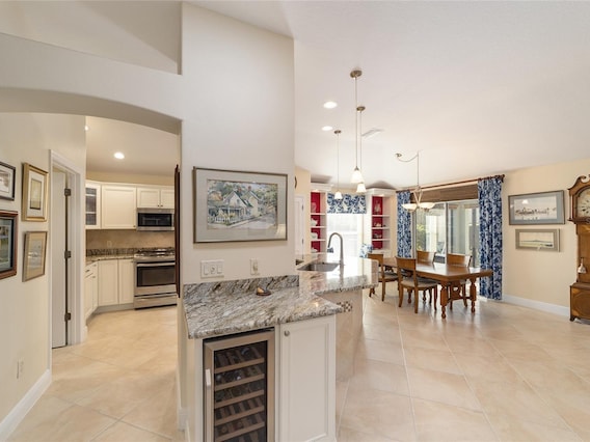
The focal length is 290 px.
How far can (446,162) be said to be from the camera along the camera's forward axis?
5.66 metres

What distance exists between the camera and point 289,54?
2278 mm

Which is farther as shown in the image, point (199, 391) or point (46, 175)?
point (46, 175)

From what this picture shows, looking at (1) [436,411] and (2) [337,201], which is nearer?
(1) [436,411]

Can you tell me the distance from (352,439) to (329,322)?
887 mm

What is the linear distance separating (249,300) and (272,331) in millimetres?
366

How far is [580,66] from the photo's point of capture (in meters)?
2.68

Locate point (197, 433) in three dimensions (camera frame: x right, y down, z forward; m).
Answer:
(-0.48, 1.05, 1.42)

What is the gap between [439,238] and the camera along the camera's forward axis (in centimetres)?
687

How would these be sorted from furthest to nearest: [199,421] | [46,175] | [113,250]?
[113,250] > [46,175] > [199,421]

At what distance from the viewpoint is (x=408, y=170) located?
255 inches

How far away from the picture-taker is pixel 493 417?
2.15 m

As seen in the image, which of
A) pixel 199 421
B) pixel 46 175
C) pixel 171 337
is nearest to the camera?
pixel 199 421

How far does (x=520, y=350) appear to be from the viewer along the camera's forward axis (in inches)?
130

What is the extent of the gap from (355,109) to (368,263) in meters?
2.05

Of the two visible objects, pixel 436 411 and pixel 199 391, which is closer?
pixel 199 391

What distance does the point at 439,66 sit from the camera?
2.59 m

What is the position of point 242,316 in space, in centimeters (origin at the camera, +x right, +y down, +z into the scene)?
(-29, 53, 158)

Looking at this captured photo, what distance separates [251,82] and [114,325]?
382 cm

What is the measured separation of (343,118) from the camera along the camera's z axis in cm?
405

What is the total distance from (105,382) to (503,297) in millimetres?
6261

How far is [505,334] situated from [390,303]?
1806 mm

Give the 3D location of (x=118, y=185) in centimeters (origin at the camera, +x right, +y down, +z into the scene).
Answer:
(-292, -60, 470)
